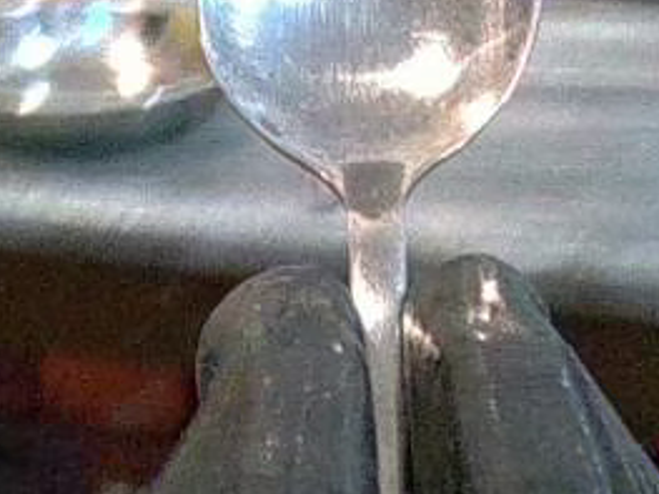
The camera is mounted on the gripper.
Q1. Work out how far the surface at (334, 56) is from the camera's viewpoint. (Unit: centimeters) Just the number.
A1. 11.9

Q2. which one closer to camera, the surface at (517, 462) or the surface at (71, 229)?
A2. surface at (517, 462)

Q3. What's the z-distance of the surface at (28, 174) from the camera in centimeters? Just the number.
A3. 42.2

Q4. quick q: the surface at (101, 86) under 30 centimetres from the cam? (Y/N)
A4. N

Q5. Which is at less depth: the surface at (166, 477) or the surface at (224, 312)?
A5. surface at (166, 477)

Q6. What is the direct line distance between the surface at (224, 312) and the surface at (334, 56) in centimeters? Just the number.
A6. 3.7

